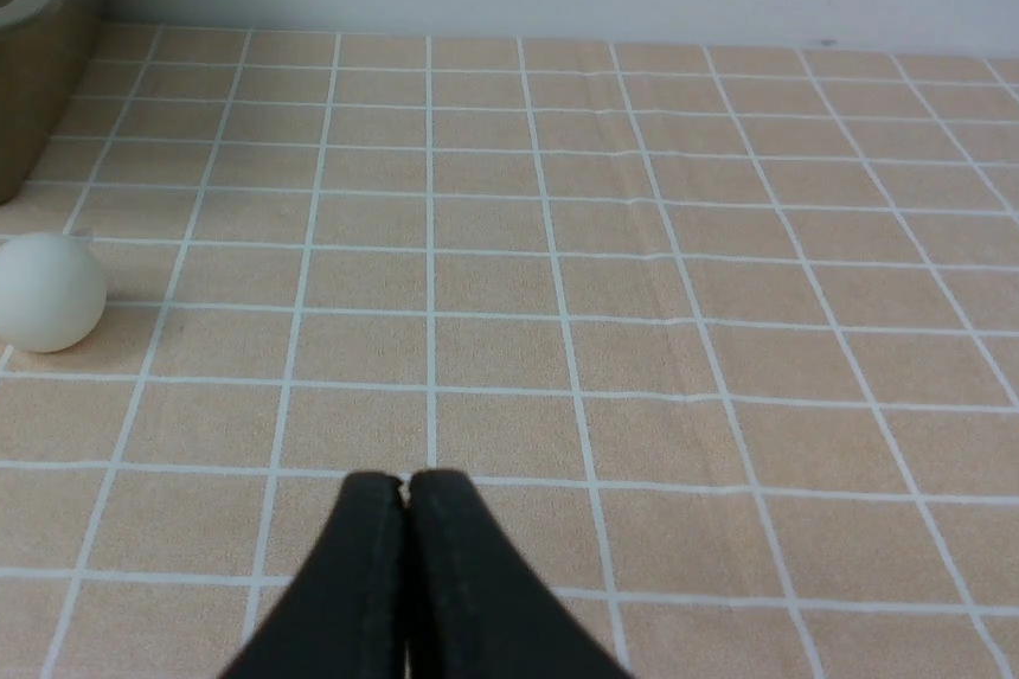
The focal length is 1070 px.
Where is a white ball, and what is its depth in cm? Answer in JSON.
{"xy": [44, 277], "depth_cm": 34.2}
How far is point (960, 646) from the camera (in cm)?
28.0
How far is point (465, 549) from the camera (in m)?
0.095
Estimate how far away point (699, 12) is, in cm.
56.8
